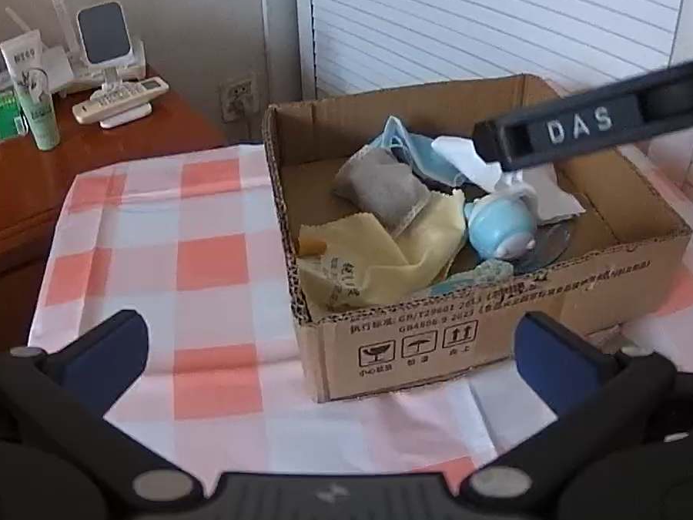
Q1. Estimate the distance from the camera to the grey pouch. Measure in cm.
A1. Roughly 41.7 cm from the viewpoint.

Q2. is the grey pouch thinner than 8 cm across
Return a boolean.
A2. True

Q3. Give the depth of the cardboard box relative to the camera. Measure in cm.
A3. It's 30.8 cm away.

